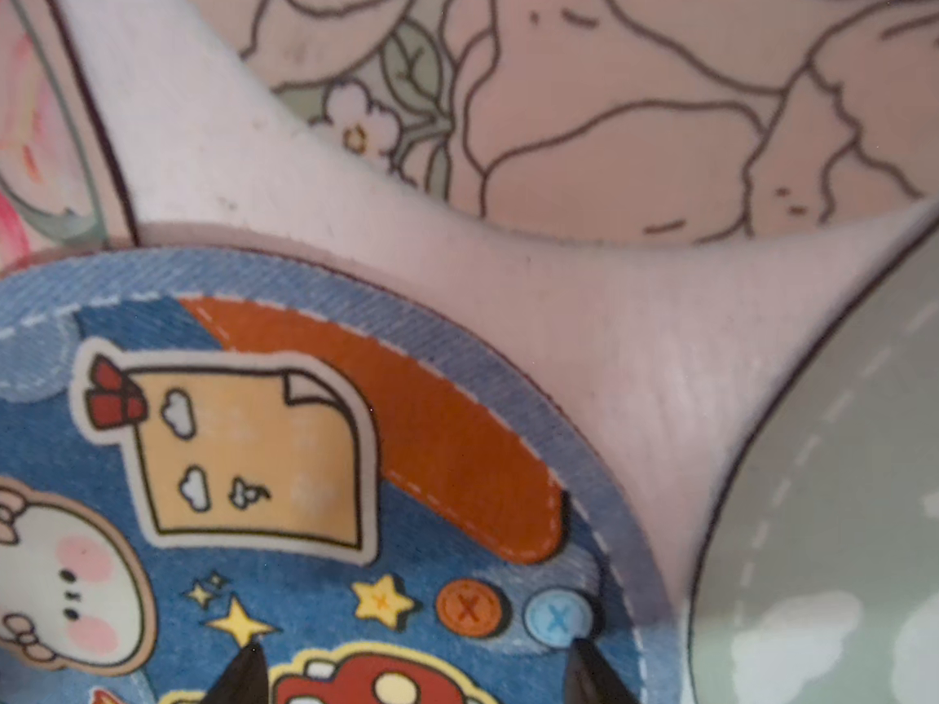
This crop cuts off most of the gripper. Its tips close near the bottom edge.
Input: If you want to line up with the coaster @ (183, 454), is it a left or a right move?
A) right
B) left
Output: B)
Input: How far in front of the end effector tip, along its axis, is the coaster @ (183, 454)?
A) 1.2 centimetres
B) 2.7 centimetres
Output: B)
